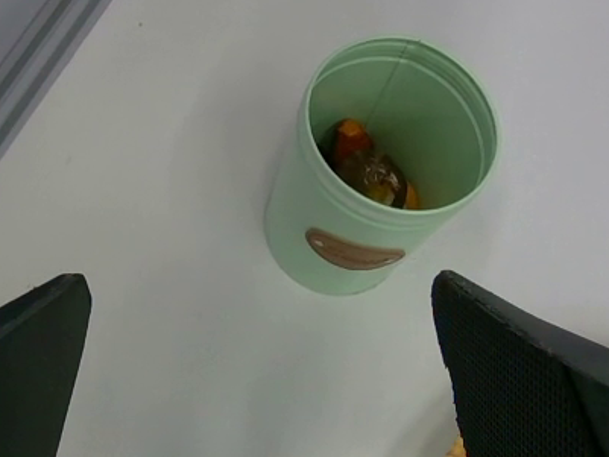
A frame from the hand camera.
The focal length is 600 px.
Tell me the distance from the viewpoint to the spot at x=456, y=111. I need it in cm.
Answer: 34.1 cm.
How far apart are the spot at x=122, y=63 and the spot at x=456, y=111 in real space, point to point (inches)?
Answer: 10.6 in.
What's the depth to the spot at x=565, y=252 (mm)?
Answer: 473 mm.
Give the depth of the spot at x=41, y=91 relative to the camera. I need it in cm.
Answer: 44.3 cm.
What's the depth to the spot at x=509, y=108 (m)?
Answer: 0.513 m.
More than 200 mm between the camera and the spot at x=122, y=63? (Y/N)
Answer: Y.
